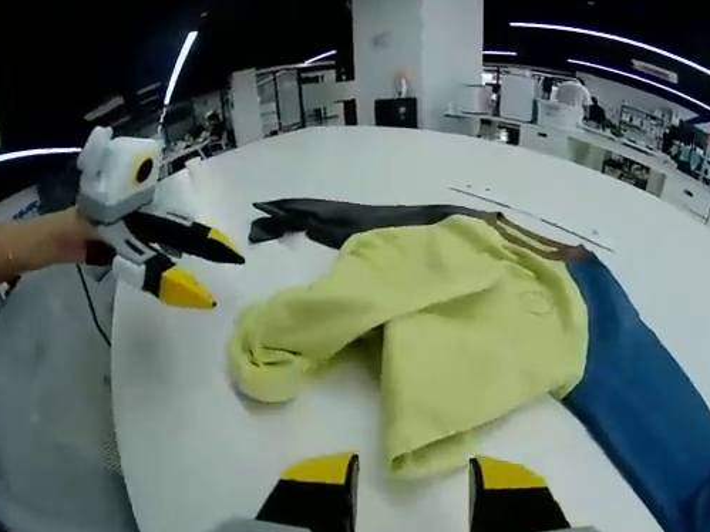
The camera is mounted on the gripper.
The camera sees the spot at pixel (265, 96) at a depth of 5.38 meters.
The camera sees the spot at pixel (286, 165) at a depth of 0.83 meters.
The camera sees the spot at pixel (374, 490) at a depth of 0.13 meters.
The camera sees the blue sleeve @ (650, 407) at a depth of 0.12 meters.
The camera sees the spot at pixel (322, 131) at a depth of 1.51 meters.
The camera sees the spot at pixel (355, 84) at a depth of 2.87 meters.
